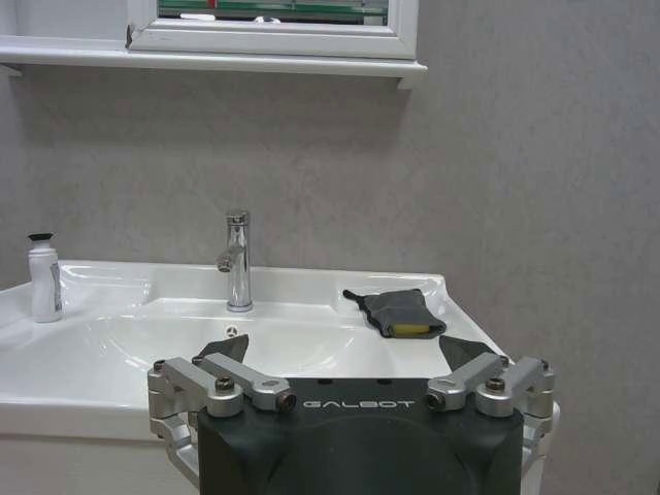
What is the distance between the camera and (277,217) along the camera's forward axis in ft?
2.708

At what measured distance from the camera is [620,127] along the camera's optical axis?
793 mm

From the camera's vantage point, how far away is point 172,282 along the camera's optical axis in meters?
0.820

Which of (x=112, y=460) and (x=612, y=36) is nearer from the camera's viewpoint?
(x=112, y=460)

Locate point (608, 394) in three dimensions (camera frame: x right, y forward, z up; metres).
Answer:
(0.630, 0.882, -0.321)

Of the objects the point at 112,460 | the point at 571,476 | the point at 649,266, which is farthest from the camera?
the point at 571,476

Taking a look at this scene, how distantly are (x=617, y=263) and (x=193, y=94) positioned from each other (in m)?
0.936

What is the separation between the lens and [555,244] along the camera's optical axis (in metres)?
0.832

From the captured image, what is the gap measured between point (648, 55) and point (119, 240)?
1.114 metres

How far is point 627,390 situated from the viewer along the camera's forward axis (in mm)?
881

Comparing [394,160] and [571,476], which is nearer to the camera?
[394,160]

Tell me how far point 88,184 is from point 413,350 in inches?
28.02

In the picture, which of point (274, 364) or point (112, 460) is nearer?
point (112, 460)

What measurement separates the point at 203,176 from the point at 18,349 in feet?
1.396

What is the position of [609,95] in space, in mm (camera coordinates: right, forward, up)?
(561, 783, 304)

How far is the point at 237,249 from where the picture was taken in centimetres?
74.1

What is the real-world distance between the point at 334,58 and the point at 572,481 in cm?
104.7

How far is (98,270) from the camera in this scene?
0.819 metres

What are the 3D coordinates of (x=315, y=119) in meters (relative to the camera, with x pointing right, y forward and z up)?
(-0.020, 0.793, 0.258)

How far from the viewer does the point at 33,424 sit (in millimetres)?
387

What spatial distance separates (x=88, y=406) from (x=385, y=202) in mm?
611

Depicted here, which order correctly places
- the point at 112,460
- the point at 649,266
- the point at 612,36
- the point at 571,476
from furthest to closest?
1. the point at 571,476
2. the point at 649,266
3. the point at 612,36
4. the point at 112,460

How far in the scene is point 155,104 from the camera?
2.592 feet
